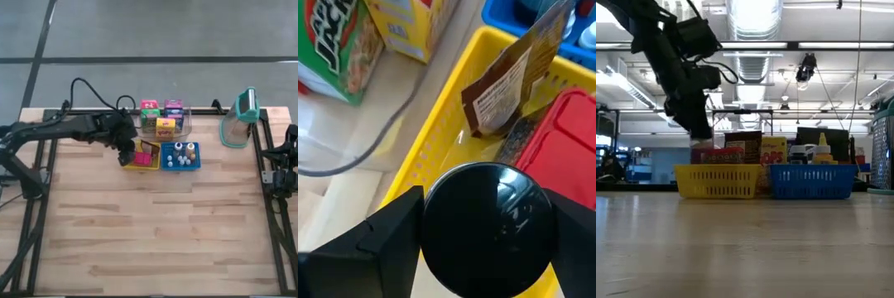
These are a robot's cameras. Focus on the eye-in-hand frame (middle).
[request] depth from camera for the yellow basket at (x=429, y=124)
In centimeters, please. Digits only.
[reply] 17.2
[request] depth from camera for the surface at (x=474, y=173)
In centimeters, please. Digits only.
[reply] 8.8
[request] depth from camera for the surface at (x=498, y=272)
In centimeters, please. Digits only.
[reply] 8.4
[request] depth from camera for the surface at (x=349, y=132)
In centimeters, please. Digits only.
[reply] 22.8
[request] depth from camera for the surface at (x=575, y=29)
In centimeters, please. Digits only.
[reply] 23.0
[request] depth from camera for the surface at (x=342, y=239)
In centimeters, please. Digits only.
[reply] 6.5
